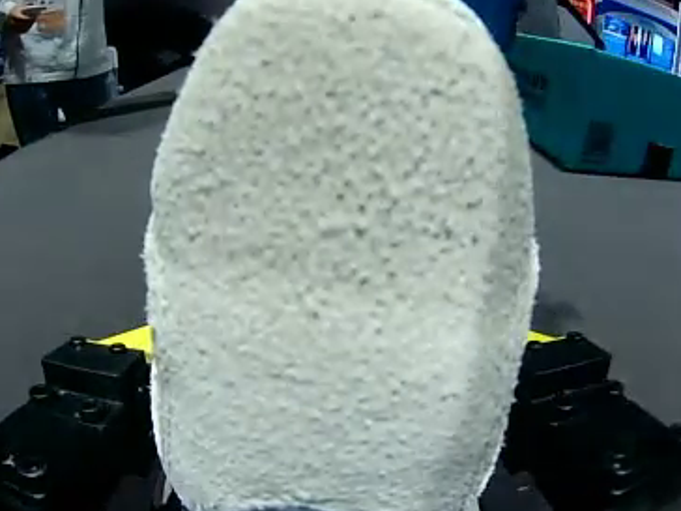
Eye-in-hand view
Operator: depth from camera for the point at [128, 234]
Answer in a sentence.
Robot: From the lens, the point at [128, 234] is about 8.9 inches away.
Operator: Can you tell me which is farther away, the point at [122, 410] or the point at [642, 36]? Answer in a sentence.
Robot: Of the pair the point at [122, 410] and the point at [642, 36], the one farther out is the point at [642, 36].
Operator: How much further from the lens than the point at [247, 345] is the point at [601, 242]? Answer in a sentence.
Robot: The range offset of the point at [601, 242] beyond the point at [247, 345] is 8.0 inches.
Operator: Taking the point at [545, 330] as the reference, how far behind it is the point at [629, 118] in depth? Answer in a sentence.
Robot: Along the optical axis, the point at [629, 118] lies beyond the point at [545, 330] by 6.6 inches.
